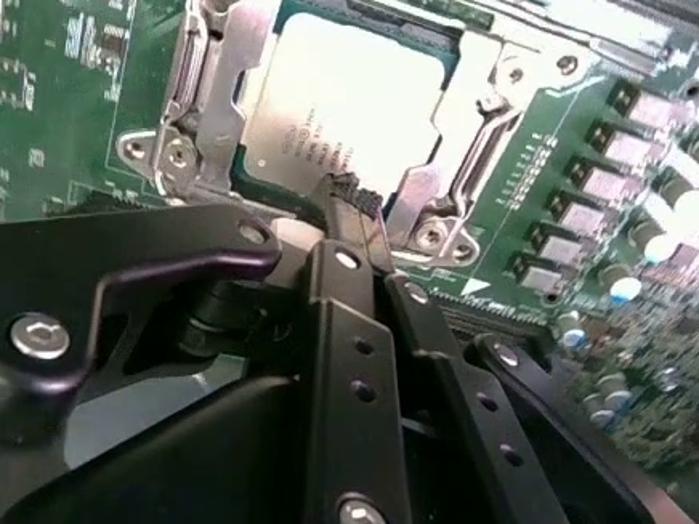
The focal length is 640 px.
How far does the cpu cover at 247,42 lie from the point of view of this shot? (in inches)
I'd say 5.6 in.
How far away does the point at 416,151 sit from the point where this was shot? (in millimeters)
I'd estimate 159 mm.
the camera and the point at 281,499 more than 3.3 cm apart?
yes
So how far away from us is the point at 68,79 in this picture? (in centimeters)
Estimated at 15.2 cm.
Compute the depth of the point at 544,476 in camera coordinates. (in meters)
Estimated at 0.088 m.
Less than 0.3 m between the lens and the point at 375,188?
yes
